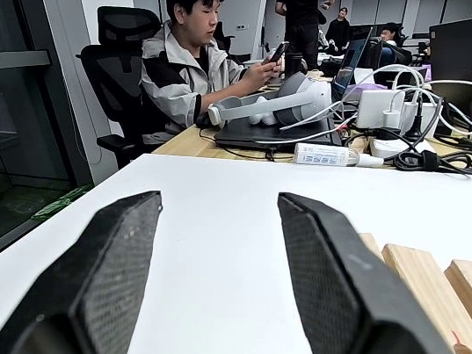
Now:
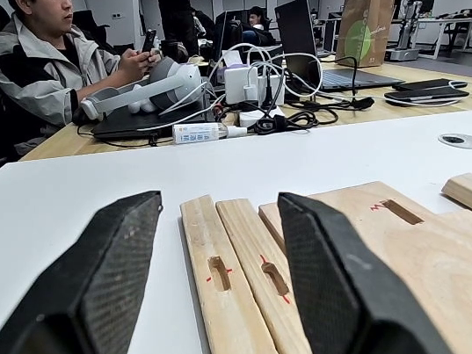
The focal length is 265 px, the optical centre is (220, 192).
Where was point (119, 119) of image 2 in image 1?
[239, 128]
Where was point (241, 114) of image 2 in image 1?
[375, 142]
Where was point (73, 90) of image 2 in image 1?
[199, 95]
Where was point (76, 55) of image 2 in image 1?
[208, 63]
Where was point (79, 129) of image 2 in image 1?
[201, 132]
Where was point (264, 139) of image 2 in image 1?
[405, 175]
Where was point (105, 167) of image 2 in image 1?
[224, 175]
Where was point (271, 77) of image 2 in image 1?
[423, 105]
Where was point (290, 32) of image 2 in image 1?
[448, 56]
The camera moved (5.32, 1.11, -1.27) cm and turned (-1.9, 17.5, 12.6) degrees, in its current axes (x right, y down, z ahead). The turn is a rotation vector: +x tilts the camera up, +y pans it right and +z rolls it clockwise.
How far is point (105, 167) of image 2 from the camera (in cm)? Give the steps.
Match in image 1: (224, 175)
Lens distortion: small
Without the rotation = (224, 175) rotated by (1.9, -17.5, -12.6) degrees = (136, 174)
Parallax in x = 136 - 105 = 31 px
Pixels from centre = 136 - 220 = -84 px
Depth = (focal length × move right - pixels from centre × move ahead) / parallax = (265 × 5.32 - (-84) × (-1.27)) / 31 = (1409.8 - 106.68) / 31 = 1303.12 / 31 = 42.0 cm
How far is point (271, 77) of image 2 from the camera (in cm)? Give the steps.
Match in image 1: (423, 105)
Lens distortion: small
Without the rotation = (423, 105) rotated by (1.9, -17.5, -12.6) degrees = (298, 80)
Parallax in x = 298 - 271 = 27 px
Pixels from centre = 298 - 220 = 78 px
Depth = (focal length × move right - pixels from centre × move ahead) / parallax = (265 × 5.32 - 78 × (-1.27)) / 27 = (1409.8 - (-99.06)) / 27 = 1508.86 / 27 = 55.9 cm
